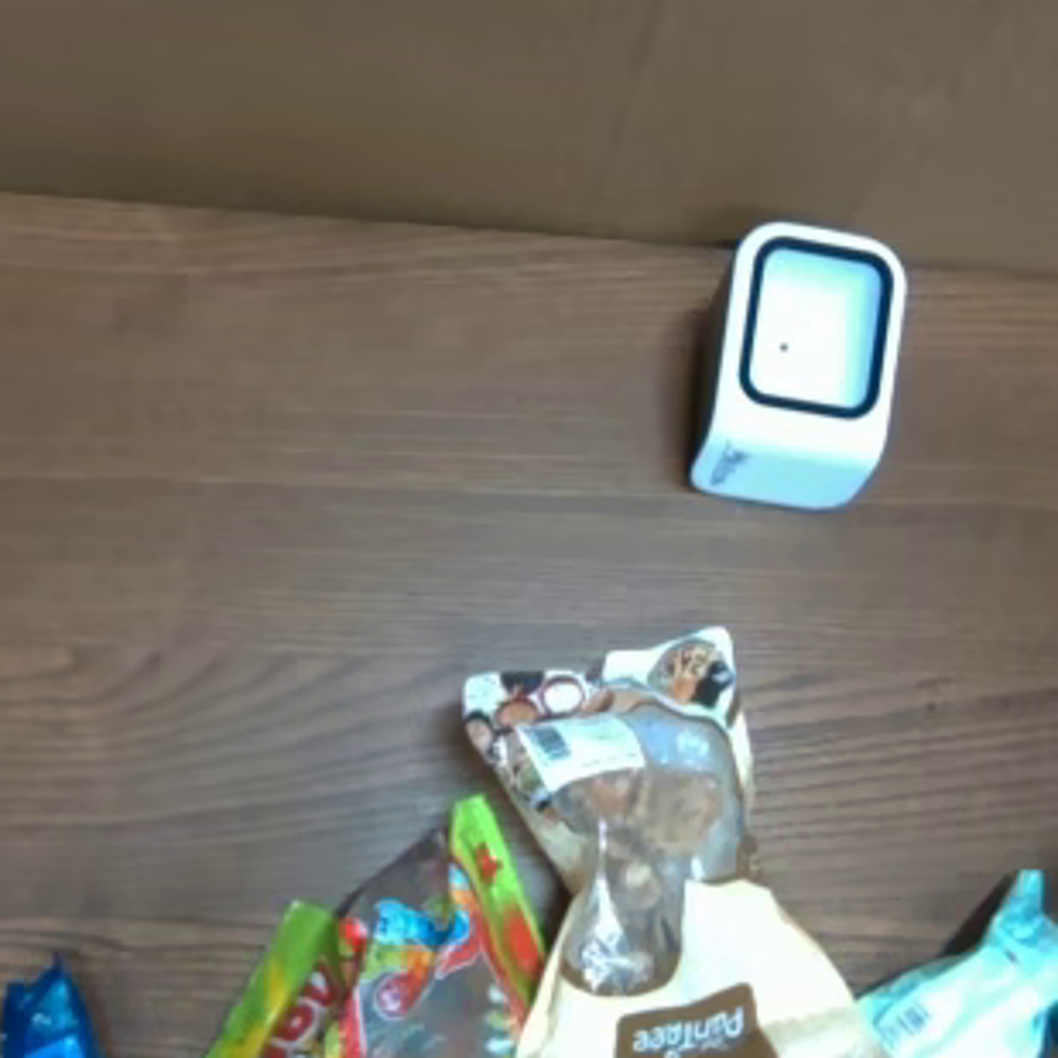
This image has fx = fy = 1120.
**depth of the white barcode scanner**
Around 55 cm.

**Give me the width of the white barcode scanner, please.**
Around 9 cm.

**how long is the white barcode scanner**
Around 14 cm.

